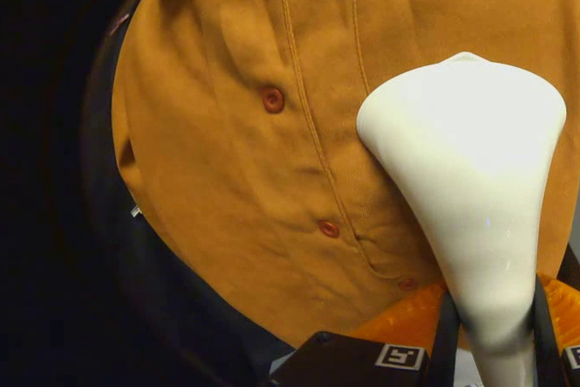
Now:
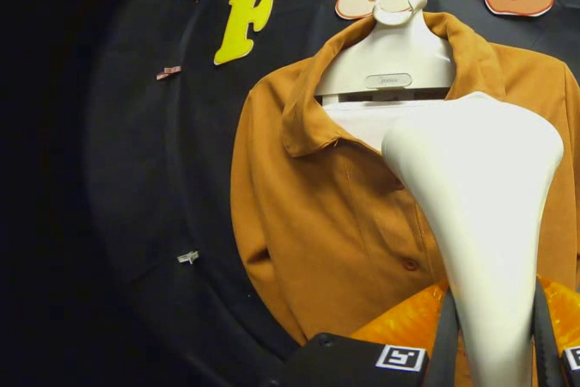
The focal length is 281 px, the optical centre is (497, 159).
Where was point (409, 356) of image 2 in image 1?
on the gripper
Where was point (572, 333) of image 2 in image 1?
on the gripper
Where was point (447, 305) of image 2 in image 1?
on the gripper
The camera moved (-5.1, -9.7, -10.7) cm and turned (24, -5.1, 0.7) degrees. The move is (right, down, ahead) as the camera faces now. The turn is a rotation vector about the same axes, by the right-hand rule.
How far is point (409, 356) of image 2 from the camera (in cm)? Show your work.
Same point in image 1: it moves with the camera, so can't triangulate
Depth ≈ 6.1 cm
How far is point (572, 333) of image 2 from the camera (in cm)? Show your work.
Same point in image 1: it moves with the camera, so can't triangulate
Depth ≈ 8.1 cm
